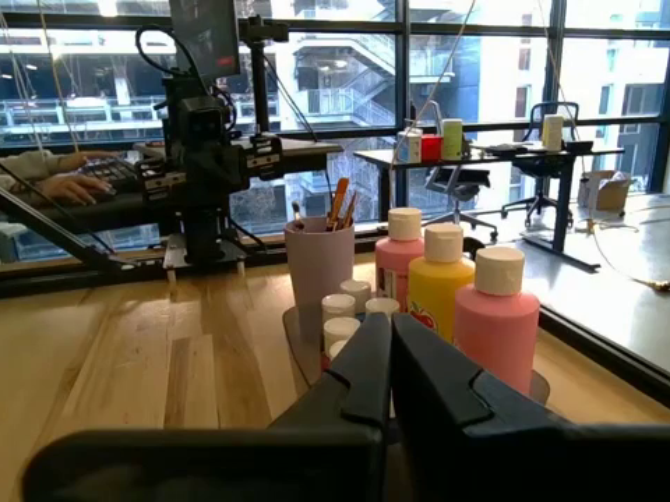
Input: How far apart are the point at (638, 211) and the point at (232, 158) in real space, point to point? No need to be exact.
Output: 187 inches
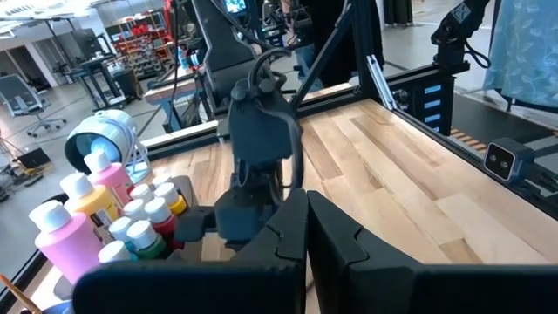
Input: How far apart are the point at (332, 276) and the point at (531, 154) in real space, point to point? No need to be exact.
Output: 16 inches
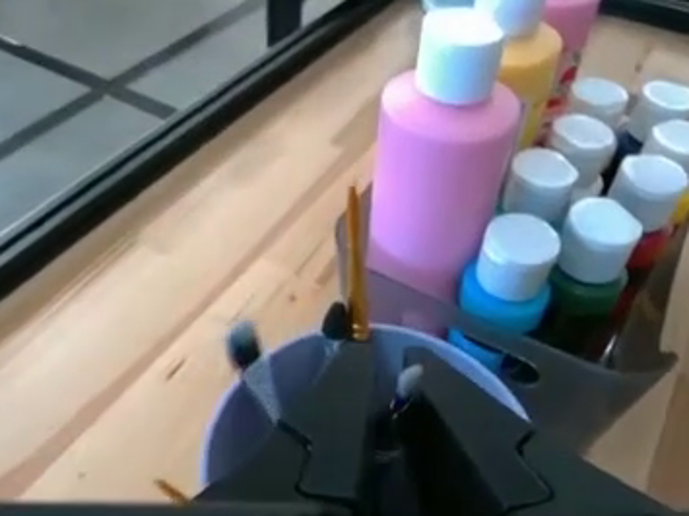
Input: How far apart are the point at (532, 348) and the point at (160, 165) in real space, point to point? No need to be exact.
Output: 11 inches
